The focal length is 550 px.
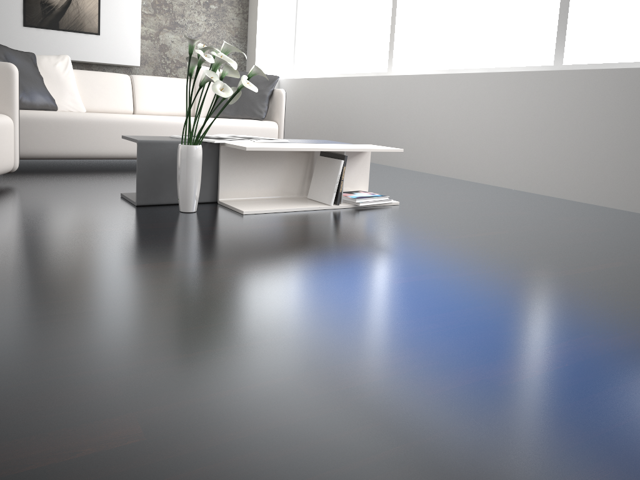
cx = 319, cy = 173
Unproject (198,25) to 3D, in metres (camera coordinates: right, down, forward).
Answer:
(-1.52, -1.86, 6.90)

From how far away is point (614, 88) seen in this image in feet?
11.3

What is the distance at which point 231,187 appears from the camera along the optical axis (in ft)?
9.24

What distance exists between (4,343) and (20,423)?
321 millimetres

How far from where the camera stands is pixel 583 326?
1401mm

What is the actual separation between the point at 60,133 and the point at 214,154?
5.19 ft

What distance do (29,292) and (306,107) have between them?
17.8ft

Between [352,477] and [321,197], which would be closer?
[352,477]

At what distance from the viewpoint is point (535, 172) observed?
3.94 metres

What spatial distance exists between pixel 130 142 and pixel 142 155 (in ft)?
5.07

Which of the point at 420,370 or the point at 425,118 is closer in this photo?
the point at 420,370

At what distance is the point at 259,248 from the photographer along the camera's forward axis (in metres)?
1.97

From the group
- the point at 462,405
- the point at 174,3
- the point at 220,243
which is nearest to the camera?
the point at 462,405

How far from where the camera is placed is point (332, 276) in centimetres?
169

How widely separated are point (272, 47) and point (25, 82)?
3790 mm

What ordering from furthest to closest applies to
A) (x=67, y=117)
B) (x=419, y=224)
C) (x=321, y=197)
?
(x=67, y=117)
(x=321, y=197)
(x=419, y=224)

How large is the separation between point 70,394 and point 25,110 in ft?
10.6

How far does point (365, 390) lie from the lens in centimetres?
101

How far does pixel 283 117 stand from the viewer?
4.71 meters

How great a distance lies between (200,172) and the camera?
2.53 m

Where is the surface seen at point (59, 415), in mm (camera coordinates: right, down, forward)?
(-414, 385, 875)

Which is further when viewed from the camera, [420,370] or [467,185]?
[467,185]

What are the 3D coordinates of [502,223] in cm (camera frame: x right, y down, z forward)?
(91, 25, 273)
